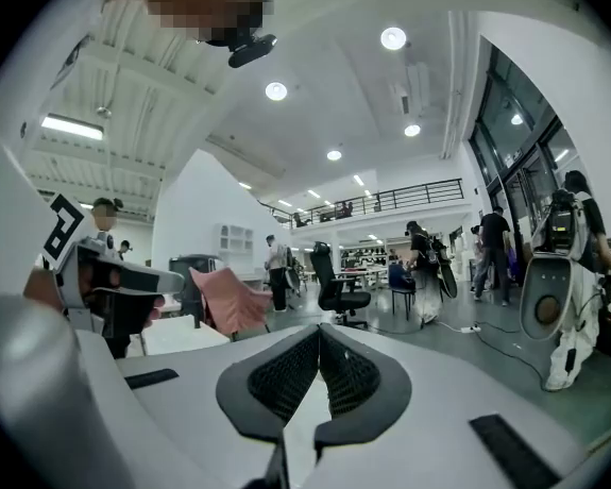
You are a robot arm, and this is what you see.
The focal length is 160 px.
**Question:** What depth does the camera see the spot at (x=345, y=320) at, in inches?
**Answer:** 67.0in.

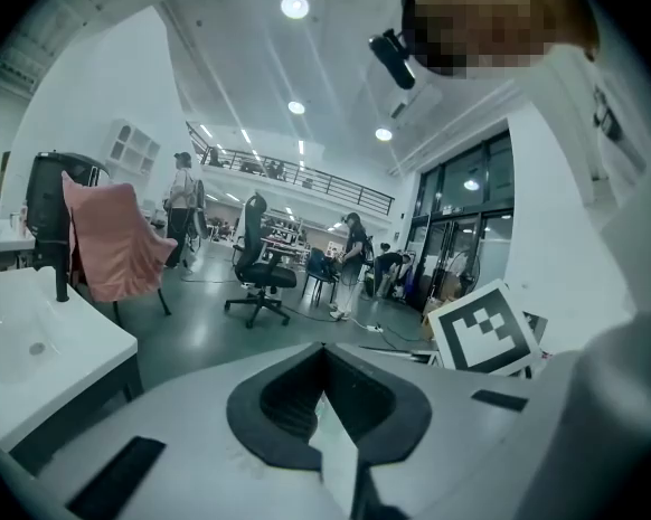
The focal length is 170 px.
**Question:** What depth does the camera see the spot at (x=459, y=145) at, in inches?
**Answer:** 125.5in.

